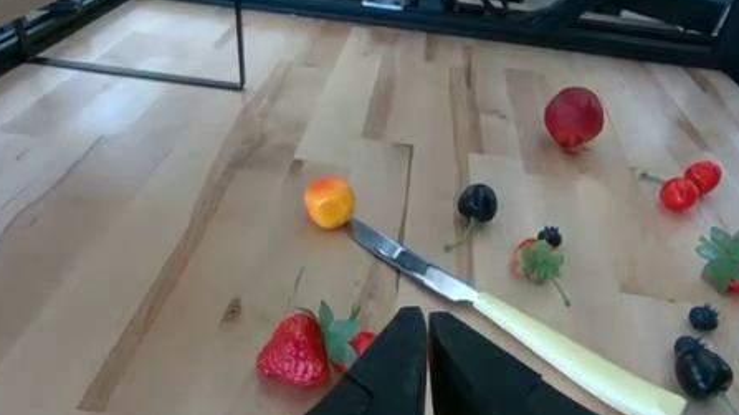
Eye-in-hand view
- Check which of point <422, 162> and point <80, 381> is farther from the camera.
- Point <422, 162>
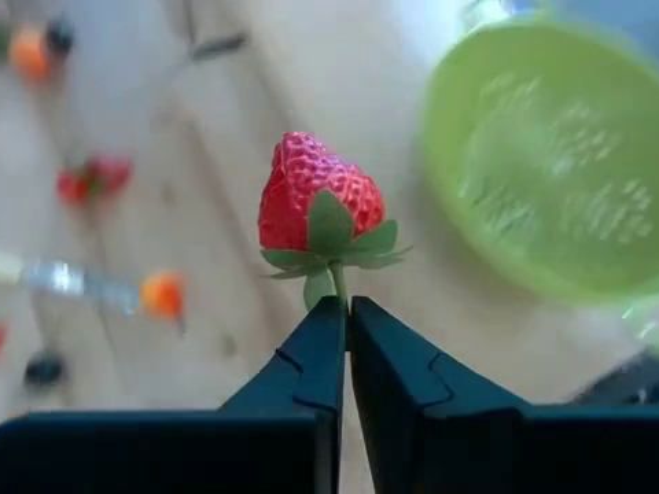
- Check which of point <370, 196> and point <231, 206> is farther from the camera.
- Point <231, 206>
